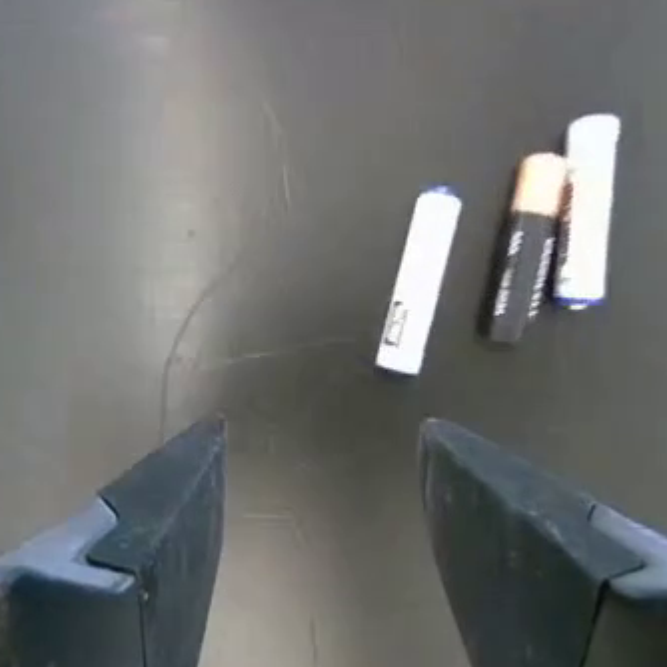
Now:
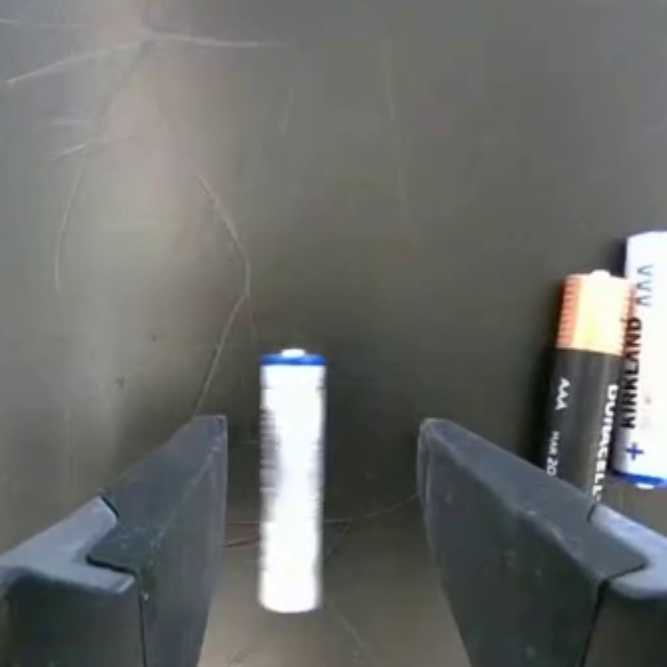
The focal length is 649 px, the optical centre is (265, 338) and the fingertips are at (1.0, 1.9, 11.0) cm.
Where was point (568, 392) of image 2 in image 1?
[518, 242]
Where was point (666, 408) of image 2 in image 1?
[590, 248]
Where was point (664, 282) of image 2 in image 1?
[594, 154]
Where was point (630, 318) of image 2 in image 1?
[567, 184]
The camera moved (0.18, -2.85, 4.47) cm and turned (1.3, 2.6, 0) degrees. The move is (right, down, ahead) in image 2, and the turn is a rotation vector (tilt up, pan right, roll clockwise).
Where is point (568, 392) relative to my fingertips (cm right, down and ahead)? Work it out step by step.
Match in image 1: (518, 242)
Lens distortion: small
Without the rotation = (518, 242) rotated by (-1.3, -2.6, 0) degrees = (484, 258)
Parallax in y = 258 - 392 = -134 px
Pixels from centre = 258 - 338 = -80 px
Depth = (focal length · move down - pixels from centre · move ahead) / parallax = (649 · (-2.85) - (-80) · 4.47) / (-134) = (-1849.65 - (-357.6)) / (-134) = -1492.05 / (-134) = 11.1 cm
Right of the camera = (x - centre x) · depth / focal length = (568 - 265) · 11.1 / 649 = 5.2 cm
Down from the camera = (y - centre y) · depth / focal length = (392 - 338) · 11.1 / 649 = 0.9 cm
From the fingertips = (right, down, depth) - fingertips = (5.2, 0.9, 11.1) - (1.0, 1.9, 11.0) = (4.2, -1.0, 0.1) cm
Would closing now pinch that exact spot? maybe
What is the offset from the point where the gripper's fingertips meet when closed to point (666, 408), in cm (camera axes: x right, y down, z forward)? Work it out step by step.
Match in image 1: (590, 248)
Lens distortion: small
Without the rotation = (590, 248) rotated by (-1.3, -2.6, 0) degrees = (553, 265)
Parallax in y = 265 - 408 = -143 px
Pixels from centre = 265 - 338 = -73 px
Depth = (focal length · move down - pixels from centre · move ahead) / parallax = (649 · (-2.85) - (-73) · 4.47) / (-143) = (-1849.65 - (-326.31)) / (-143) = -1523.34 / (-143) = 10.7 cm
Right of the camera = (x - centre x) · depth / focal length = (666 - 265) · 10.7 / 649 = 6.6 cm
Down from the camera = (y - centre y) · depth / focal length = (408 - 338) · 10.7 / 649 = 1.2 cm
From the fingertips = (right, down, depth) - fingertips = (6.6, 1.2, 10.7) - (1.0, 1.9, 11.0) = (5.6, -0.7, -0.3) cm
Would closing now pinch that exact spot? no
